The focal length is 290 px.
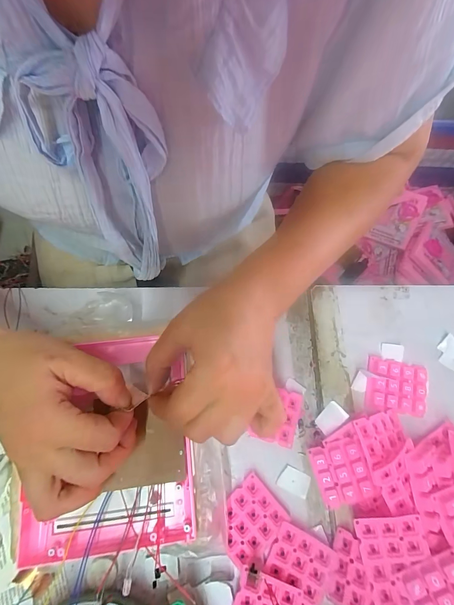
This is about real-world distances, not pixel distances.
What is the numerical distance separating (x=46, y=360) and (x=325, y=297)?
264 millimetres

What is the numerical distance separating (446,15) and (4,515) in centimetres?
48.0

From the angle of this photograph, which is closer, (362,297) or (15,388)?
(15,388)

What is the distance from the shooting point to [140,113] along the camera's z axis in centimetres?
17.4

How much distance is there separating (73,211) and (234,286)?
0.145 m

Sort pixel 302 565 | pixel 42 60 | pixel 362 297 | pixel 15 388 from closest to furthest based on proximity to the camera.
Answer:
pixel 42 60 < pixel 15 388 < pixel 302 565 < pixel 362 297

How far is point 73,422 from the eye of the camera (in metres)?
0.186

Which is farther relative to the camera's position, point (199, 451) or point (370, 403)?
point (370, 403)

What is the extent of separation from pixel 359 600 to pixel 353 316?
23.7cm

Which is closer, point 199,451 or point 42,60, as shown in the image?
point 42,60

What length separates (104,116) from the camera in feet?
0.546

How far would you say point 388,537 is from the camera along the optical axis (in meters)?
0.233

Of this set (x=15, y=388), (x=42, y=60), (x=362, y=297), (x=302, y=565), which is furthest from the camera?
(x=362, y=297)

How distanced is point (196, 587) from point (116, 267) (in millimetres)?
343

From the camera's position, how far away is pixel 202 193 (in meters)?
0.231

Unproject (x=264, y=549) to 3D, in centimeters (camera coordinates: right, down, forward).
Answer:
(3.2, 21.4, 25.5)

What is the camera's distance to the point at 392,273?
0.837 m

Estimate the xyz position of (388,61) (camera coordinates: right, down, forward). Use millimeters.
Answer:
(97, -145, 178)

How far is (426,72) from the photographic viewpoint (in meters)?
0.192

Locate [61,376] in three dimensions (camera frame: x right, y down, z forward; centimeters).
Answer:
(-11.2, 5.0, 20.0)

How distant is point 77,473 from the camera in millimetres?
194

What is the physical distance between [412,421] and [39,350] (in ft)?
1.106

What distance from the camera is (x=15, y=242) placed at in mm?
865
